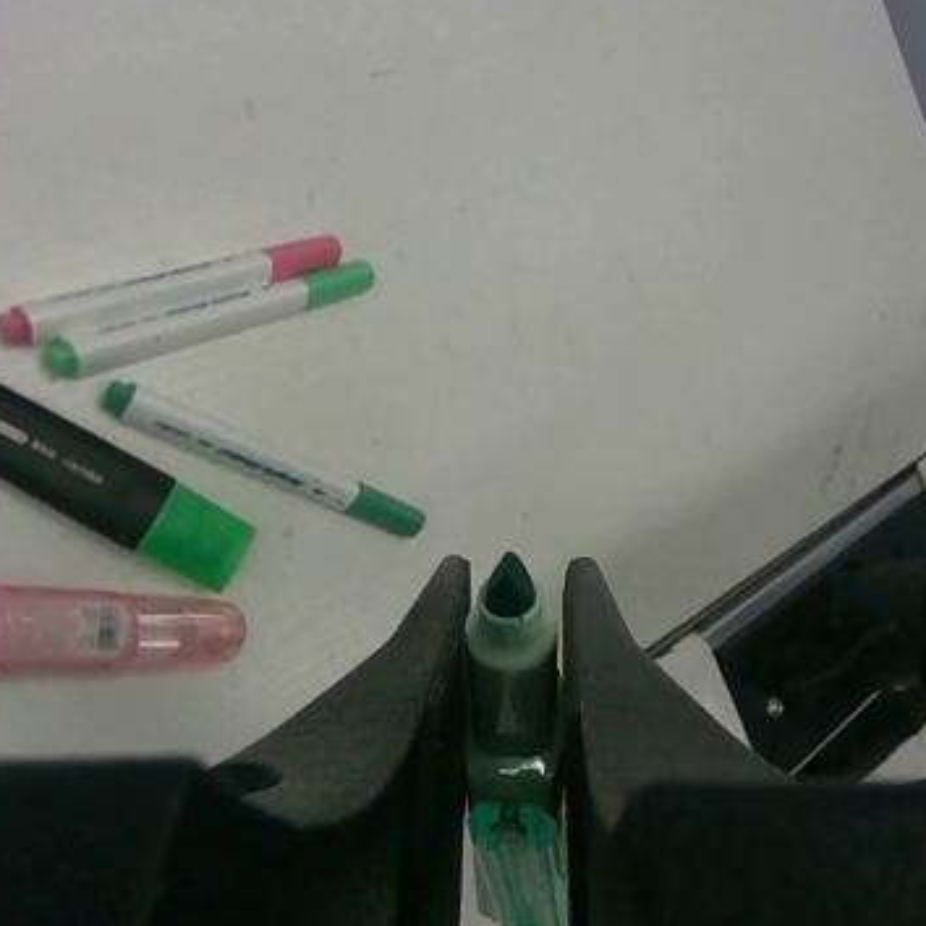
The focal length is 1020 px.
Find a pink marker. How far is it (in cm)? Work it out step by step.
Location: (17, 631)
Edges: (41, 589), (41, 673)
Size in pixels = 673 − 589 = 84 px
Physical size ≈ 2.5 cm
Depth = focal length × physical size / size in pixels = 1020 × 2.5 / 84 = 30.4 cm
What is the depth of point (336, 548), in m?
0.379
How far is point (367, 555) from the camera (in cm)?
38.7
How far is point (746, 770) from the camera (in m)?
0.078
